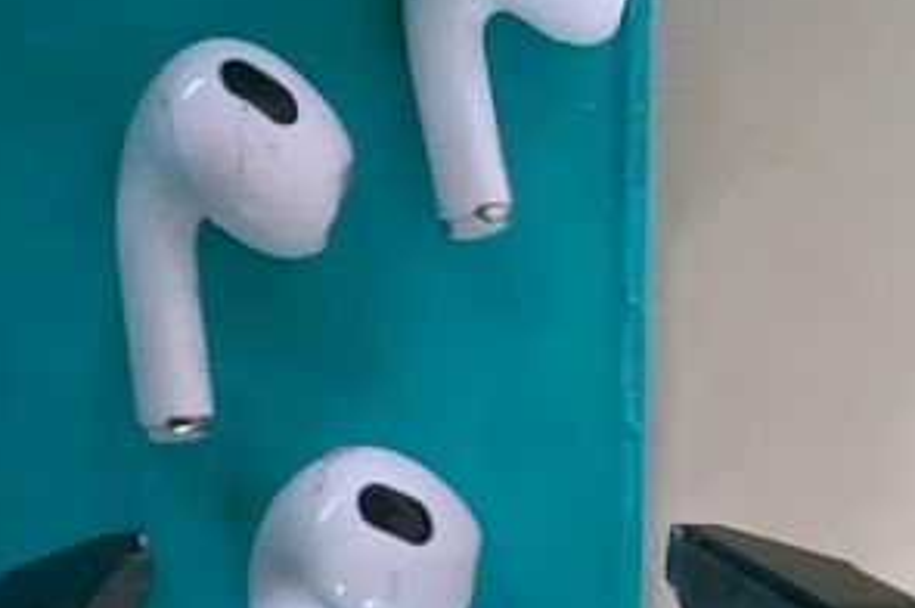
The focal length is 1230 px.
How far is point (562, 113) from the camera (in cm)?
12.4
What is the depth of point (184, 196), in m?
0.111
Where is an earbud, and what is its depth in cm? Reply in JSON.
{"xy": [231, 144], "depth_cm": 10.6}
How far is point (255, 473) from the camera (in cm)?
12.1
